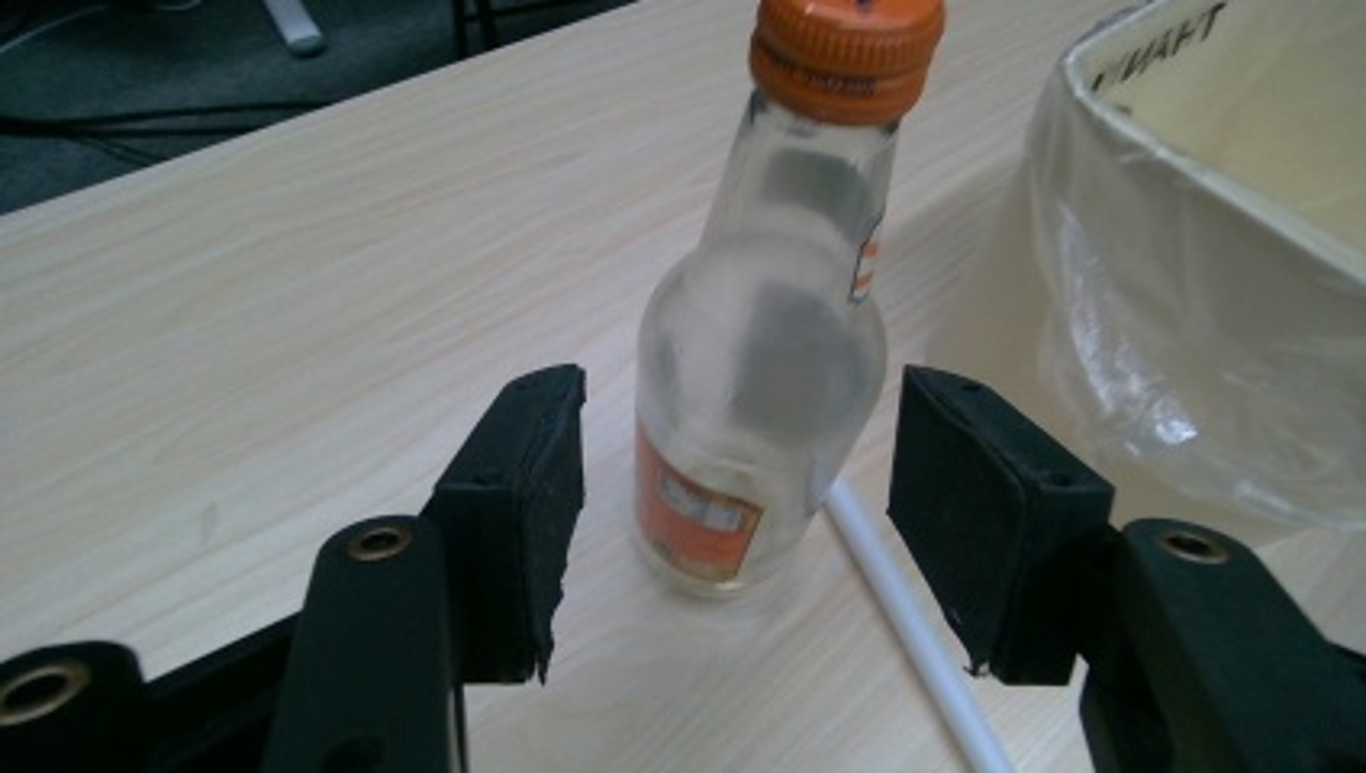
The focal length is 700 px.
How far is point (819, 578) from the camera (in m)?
0.27
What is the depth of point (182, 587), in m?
0.25
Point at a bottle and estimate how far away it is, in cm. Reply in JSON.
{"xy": [761, 355], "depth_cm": 15.2}
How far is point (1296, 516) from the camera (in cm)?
20.5
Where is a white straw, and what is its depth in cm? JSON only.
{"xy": [913, 623], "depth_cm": 25.6}
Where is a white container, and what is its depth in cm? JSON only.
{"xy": [1154, 317], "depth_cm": 20.0}
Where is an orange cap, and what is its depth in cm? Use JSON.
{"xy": [842, 53], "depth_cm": 9.9}
